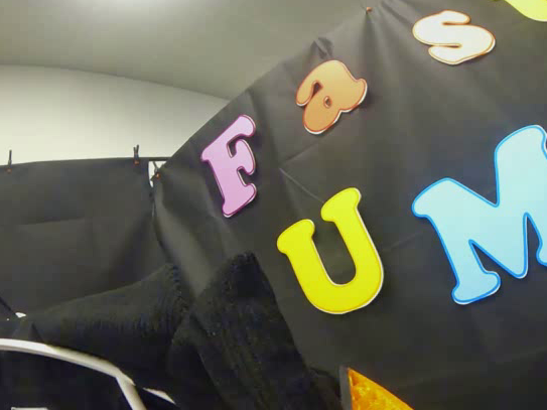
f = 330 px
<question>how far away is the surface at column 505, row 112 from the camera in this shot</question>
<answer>About 53.1 cm.</answer>
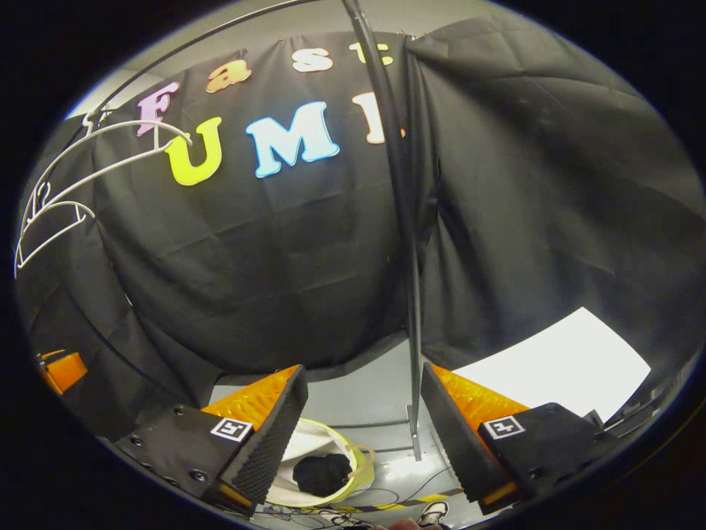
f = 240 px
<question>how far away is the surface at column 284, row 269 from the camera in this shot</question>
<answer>About 97.0 cm.</answer>
